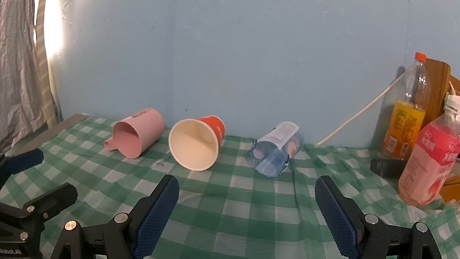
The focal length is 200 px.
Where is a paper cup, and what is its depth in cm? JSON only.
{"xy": [194, 140], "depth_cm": 36.7}
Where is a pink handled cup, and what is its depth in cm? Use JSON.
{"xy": [137, 131], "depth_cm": 30.0}
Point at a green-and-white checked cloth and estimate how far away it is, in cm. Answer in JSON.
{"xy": [247, 257], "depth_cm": 18.3}
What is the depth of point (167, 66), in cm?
41.2
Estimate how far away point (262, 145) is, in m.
0.314
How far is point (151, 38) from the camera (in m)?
0.387
